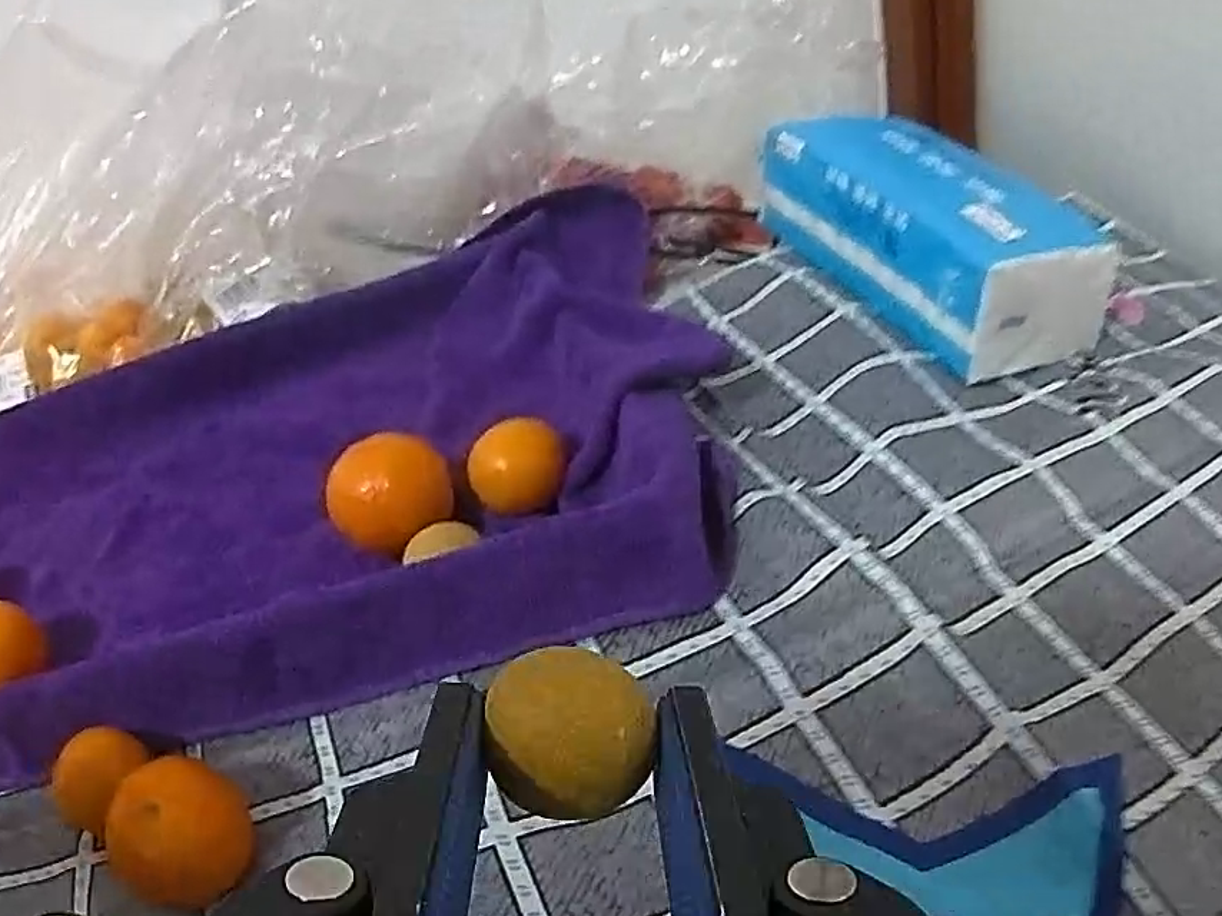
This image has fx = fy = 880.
Tallying items from right to left across the image, does the yellow-green round fruit at (x=565, y=717) get tallied before the blue tissue pack at (x=979, y=265)? No
Suppose you skip the yellow-green round fruit at (x=565, y=717) except when it is farther from the camera than the blue tissue pack at (x=979, y=265). Do you skip the yellow-green round fruit at (x=565, y=717)? Yes
In a horizontally flipped copy of this photo, which side would the blue tissue pack at (x=979, y=265) be on compared with the yellow-green round fruit at (x=565, y=717), right or left? Left
If they were exactly equal in size, which would fill more of the frame: the blue tissue pack at (x=979, y=265) or the yellow-green round fruit at (x=565, y=717)? The yellow-green round fruit
